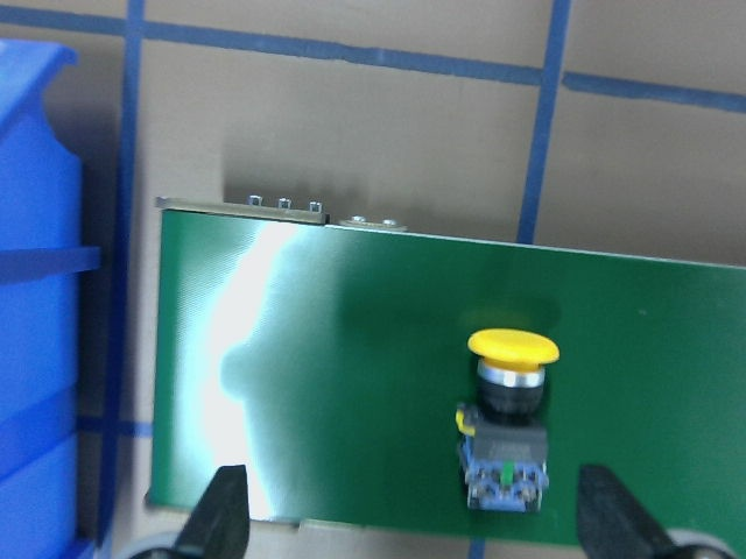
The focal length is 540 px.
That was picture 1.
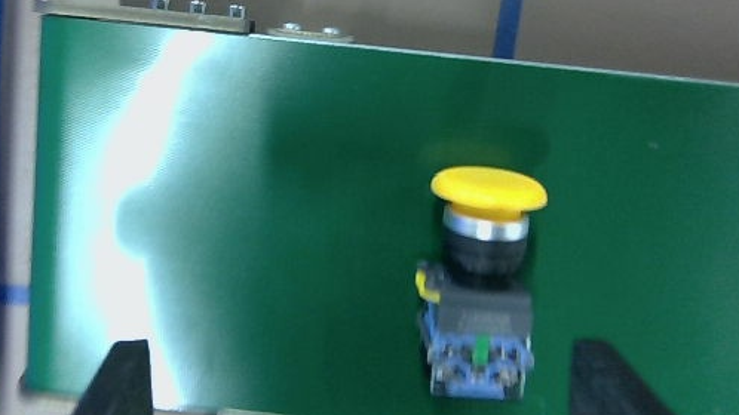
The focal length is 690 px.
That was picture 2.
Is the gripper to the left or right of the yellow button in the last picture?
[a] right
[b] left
b

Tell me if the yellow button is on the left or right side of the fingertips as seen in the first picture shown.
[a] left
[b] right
b

